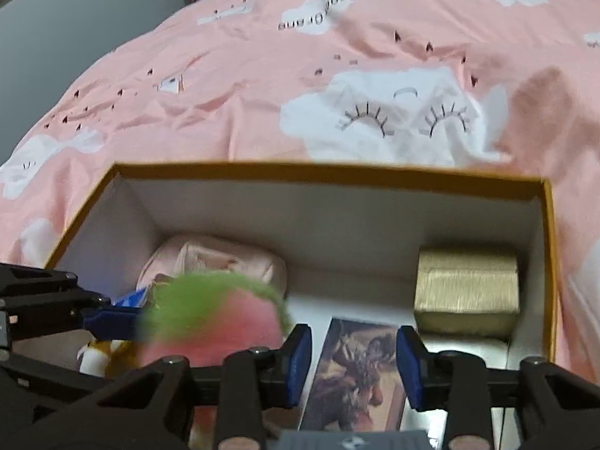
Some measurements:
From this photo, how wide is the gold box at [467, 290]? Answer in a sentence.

I'd put it at 59 millimetres.

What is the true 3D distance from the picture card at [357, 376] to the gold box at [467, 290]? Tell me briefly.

~83 millimetres

